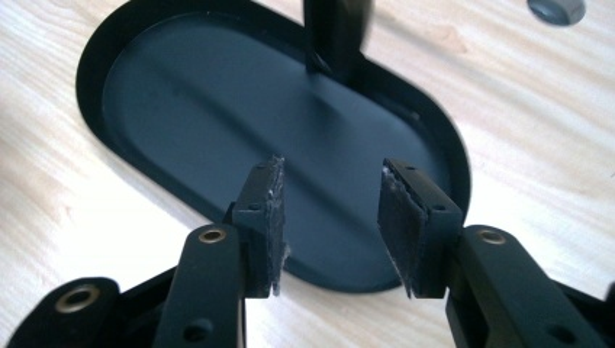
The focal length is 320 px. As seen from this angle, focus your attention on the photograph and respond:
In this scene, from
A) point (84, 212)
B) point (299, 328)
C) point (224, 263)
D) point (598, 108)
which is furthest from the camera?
point (598, 108)

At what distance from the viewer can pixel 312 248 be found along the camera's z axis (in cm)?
21.7

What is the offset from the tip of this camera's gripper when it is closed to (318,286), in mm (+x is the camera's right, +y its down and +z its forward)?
(-1, 68, 96)

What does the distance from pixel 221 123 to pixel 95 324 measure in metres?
0.207

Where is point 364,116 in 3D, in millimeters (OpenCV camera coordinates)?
(45, -44, 244)

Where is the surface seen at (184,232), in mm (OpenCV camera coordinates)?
(-86, 42, 223)

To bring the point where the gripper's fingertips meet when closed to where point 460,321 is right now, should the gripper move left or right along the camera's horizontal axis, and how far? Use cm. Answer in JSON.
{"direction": "right", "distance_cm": 2.4}

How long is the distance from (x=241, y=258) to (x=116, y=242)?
199mm

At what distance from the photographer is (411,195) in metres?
0.082

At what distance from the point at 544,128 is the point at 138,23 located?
338 millimetres

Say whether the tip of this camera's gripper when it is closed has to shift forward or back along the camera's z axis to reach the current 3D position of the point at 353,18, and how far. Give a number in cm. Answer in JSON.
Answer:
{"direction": "forward", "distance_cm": 4.5}

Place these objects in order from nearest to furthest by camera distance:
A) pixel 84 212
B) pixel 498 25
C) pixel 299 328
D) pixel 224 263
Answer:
pixel 224 263 < pixel 299 328 < pixel 84 212 < pixel 498 25

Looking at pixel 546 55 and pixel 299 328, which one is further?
pixel 546 55

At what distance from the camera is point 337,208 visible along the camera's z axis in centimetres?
22.4

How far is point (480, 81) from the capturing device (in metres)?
0.257

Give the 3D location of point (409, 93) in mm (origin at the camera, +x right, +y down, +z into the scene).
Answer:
(75, -58, 229)

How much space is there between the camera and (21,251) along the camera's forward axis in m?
0.221

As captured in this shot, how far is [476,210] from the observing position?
0.226 metres

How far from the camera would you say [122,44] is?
0.261m

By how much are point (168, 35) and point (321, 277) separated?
0.771 feet

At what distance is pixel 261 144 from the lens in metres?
0.240

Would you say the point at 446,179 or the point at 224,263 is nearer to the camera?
the point at 224,263

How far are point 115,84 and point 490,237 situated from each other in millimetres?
286

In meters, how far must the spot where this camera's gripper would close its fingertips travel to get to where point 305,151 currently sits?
0.127

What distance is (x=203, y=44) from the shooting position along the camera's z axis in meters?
0.265

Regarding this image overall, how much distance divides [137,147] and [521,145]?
11.61 inches

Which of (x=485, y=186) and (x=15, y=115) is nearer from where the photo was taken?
(x=485, y=186)
